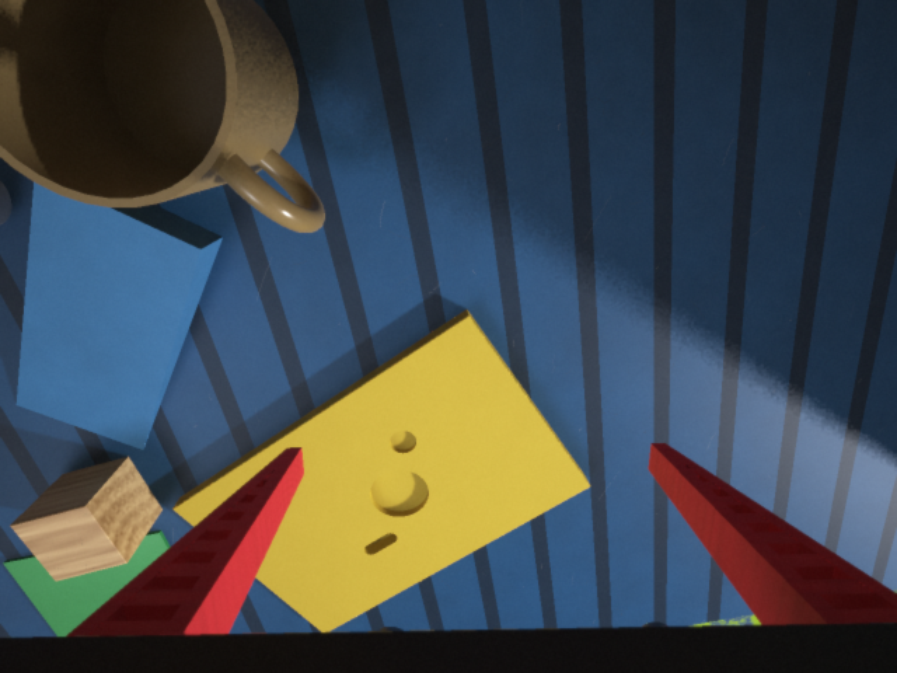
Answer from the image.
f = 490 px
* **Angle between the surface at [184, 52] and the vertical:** 90°
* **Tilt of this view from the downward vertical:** 23°
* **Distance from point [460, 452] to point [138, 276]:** 19.4 cm
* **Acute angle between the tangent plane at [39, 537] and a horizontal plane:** 0°
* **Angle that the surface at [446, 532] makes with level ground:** 0°
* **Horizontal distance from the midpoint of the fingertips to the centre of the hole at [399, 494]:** 12.4 cm
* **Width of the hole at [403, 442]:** 1.6 cm
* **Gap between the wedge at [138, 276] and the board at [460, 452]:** 3.8 cm
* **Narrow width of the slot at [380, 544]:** 0.9 cm
